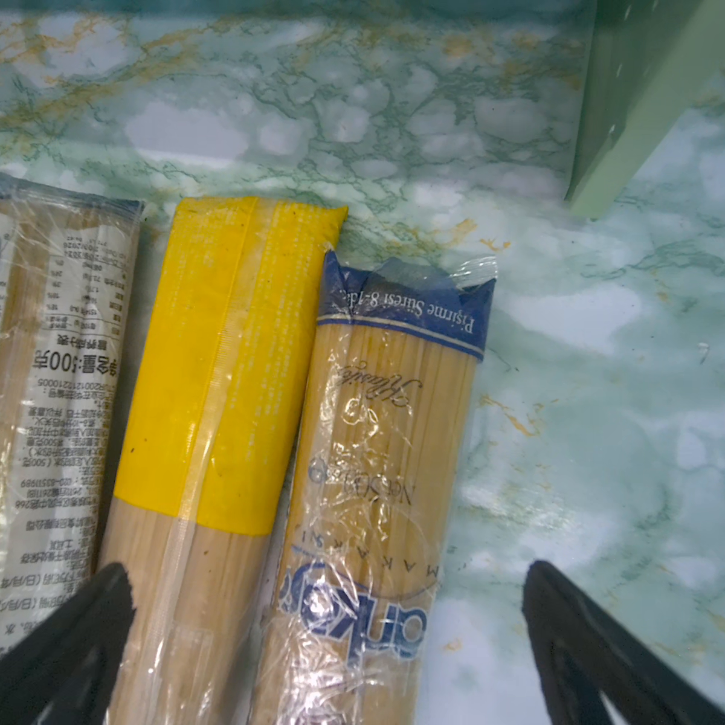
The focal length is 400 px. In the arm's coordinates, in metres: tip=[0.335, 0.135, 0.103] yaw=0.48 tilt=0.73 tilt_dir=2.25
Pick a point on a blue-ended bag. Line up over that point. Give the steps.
Blue-ended bag: at (385, 440)
Spot straight below the gripper: (349, 536)
Gap right in the picture: about 0.014 m
Gap up in the picture: about 0.032 m
Picture right, in the arm's axes = (cos(yaw), sin(yaw)) = (cos(0.48), sin(0.48)) = (0.887, 0.462)
Picture up, in the arm's axes = (-sin(yaw), cos(yaw)) = (-0.462, 0.887)
Move = gap right * picture right + gap up * picture up = 0.014 * (0.887, 0.462) + 0.032 * (-0.462, 0.887) = (-0.002, 0.035) m
Goal = tip + move = (0.335, 0.135) + (-0.002, 0.035) = (0.333, 0.170) m
Length of the move = sqrt((-0.002)^2 + 0.035^2) = 0.035 m
Already lined up (within 0.02 m)? 0.035 >= 0.02, so no
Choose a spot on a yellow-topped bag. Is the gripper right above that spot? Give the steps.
Yellow-topped bag: at (235, 376)
Spot straight below the gripper: (349, 536)
Gap right in the picture: about -0.048 m
Gap up in the picture: about 0.059 m
Picture right, in the arm's axes = (cos(yaw), sin(yaw)) = (cos(0.48), sin(0.48)) = (0.887, 0.462)
Picture up, in the arm's axes = (-sin(yaw), cos(yaw)) = (-0.462, 0.887)
Move = gap right * picture right + gap up * picture up = -0.048 * (0.887, 0.462) + 0.059 * (-0.462, 0.887) = (-0.070, 0.030) m
Goal = tip + move = (0.335, 0.135) + (-0.070, 0.030) = (0.265, 0.165) m
Length of the move = sqrt((-0.070)^2 + 0.030^2) = 0.076 m
Lined up (within 0.02 m)? 0.076 >= 0.02, so no
